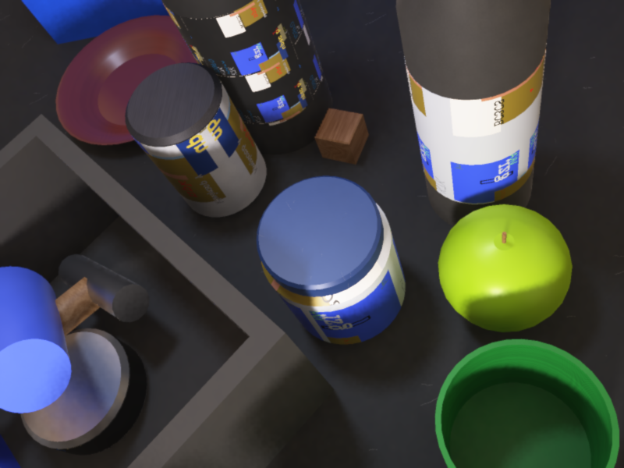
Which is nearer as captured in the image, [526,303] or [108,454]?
[526,303]

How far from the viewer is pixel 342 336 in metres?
0.425

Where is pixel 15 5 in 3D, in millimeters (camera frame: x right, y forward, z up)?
(-343, 735, 266)

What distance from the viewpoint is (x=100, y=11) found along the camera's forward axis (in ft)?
2.105

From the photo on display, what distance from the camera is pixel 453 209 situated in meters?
0.444

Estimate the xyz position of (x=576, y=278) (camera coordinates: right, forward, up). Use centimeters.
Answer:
(17.8, 42.8, -3.0)

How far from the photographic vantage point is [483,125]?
0.352 meters

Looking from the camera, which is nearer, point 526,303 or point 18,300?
point 526,303

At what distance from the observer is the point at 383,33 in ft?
1.881

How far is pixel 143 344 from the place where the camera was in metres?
0.483

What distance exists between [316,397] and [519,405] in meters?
0.128

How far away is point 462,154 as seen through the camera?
0.379 meters

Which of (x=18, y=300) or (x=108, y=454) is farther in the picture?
(x=108, y=454)

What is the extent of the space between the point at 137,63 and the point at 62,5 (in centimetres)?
9.7

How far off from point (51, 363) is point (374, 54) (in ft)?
1.205

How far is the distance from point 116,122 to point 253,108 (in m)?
0.180

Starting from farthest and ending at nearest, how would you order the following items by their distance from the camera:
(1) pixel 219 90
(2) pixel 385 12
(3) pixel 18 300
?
1. (2) pixel 385 12
2. (1) pixel 219 90
3. (3) pixel 18 300

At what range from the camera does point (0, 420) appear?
483 millimetres

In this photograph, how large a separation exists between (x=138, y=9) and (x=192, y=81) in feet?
0.797

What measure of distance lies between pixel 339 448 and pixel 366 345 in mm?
72

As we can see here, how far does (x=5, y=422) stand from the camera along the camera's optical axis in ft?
1.578

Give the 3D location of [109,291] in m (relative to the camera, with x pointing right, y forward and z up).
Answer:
(-0.138, 0.432, -0.039)

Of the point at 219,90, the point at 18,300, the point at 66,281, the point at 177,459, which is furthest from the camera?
the point at 66,281
